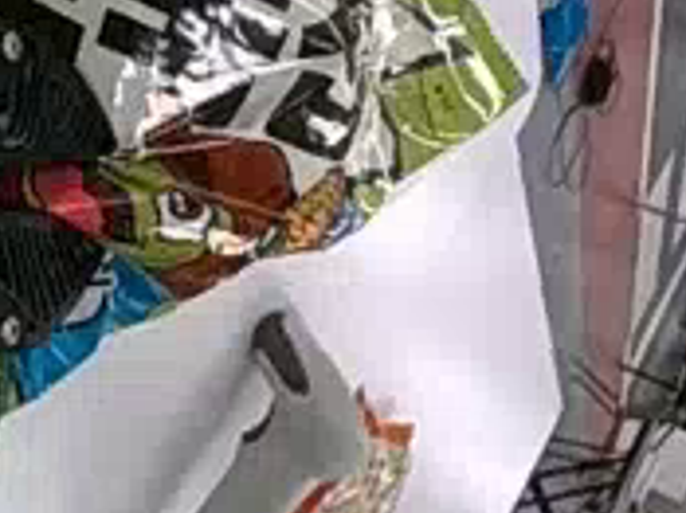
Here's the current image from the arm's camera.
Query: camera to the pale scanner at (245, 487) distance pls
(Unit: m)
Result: ~0.473 m
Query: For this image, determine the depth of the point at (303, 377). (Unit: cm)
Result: ~47.4 cm
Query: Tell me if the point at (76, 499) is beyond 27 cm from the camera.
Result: yes
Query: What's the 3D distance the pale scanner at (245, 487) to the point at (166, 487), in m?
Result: ~0.055 m
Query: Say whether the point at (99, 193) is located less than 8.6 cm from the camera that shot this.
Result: no
